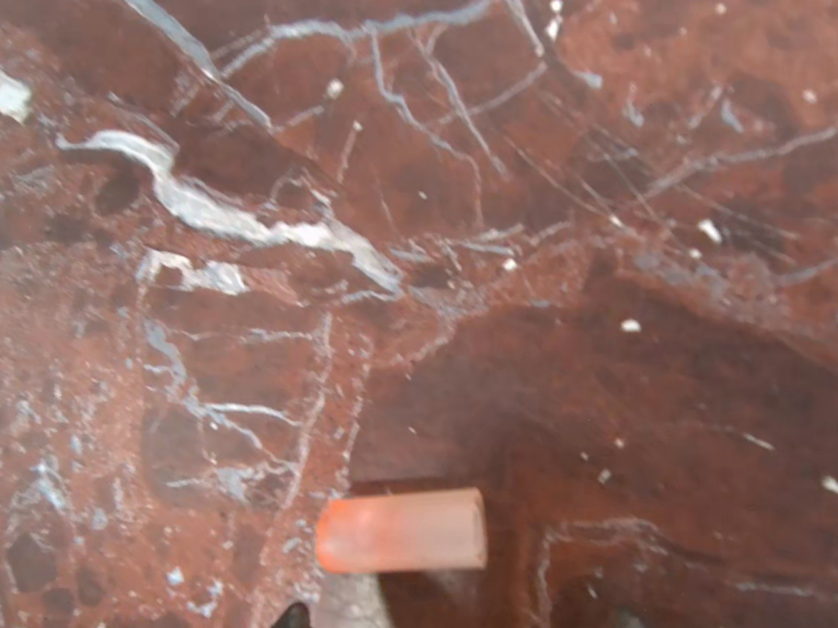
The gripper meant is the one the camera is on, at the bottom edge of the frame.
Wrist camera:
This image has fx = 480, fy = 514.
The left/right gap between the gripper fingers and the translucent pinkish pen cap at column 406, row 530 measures 0.9 cm to the left.
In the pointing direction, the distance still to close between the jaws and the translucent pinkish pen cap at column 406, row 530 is 1.6 cm.
